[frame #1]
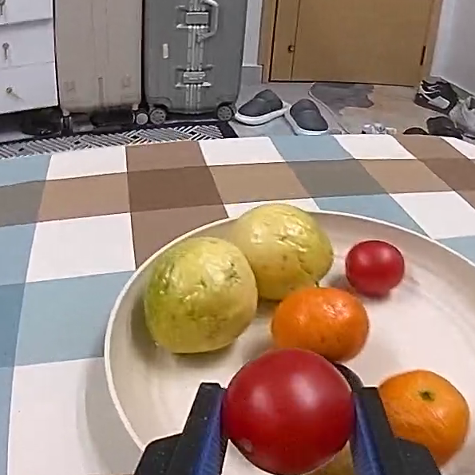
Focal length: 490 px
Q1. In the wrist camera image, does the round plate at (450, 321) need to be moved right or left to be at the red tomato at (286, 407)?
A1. left

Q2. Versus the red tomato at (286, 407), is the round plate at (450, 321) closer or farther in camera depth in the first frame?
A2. farther

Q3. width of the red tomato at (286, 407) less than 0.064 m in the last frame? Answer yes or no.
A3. yes

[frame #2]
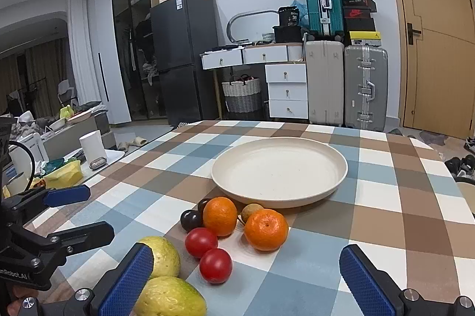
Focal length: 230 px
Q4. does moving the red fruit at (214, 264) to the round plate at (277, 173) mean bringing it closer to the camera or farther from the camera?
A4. farther

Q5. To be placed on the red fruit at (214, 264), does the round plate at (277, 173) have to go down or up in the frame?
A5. down

